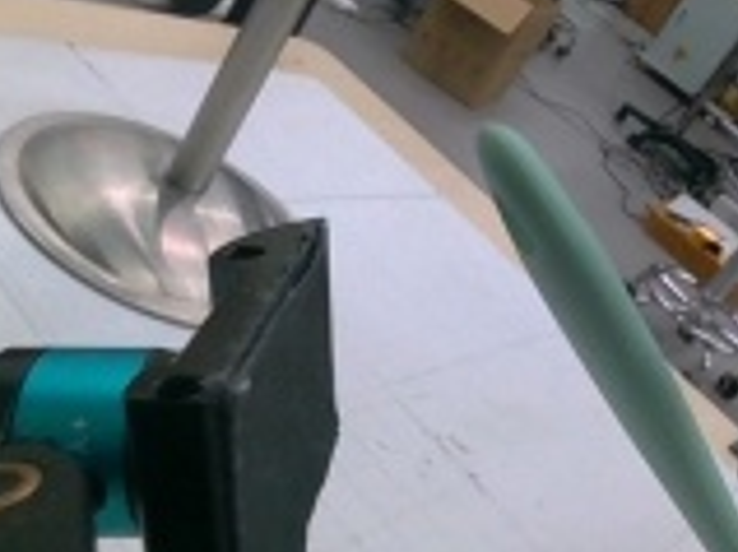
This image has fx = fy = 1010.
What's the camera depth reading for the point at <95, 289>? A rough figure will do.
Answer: Approx. 390 mm
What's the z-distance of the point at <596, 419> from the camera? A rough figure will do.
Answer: Approx. 506 mm
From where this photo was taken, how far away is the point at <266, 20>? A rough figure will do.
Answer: Approx. 404 mm
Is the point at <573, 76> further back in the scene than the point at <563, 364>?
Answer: Yep
